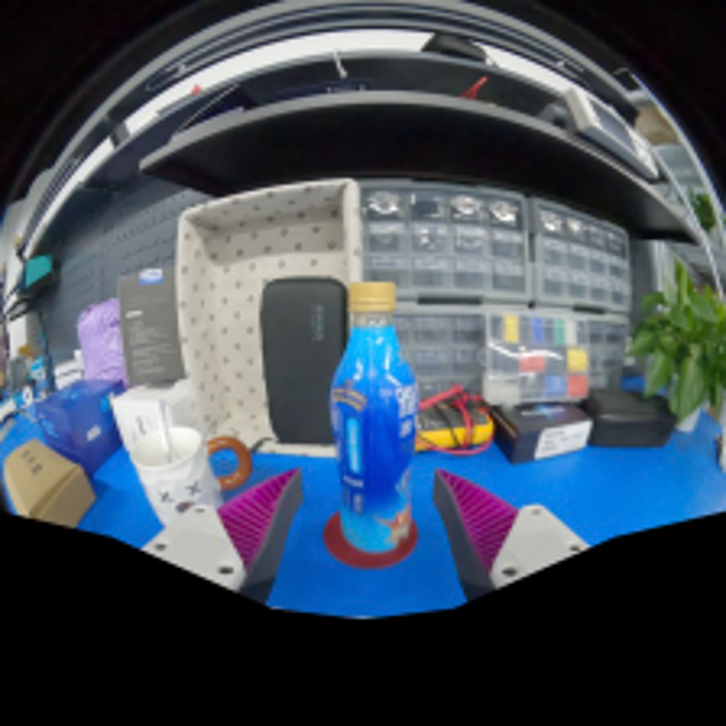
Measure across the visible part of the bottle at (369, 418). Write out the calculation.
Actual size: about 5.3 cm
Edges: (332, 418), (413, 418)
Apparent size = 413 - 332 = 81 px
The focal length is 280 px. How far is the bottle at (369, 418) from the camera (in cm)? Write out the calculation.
Depth = focal length * actual size / apparent size = 280 * 5.3 / 81 = 18.3 cm
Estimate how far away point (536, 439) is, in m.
0.31
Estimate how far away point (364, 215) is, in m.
0.38
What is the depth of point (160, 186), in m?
0.50
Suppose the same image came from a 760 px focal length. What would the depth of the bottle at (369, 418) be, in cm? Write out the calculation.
Depth = focal length * actual size / apparent size = 760 * 5.3 / 81 = 49.7 cm
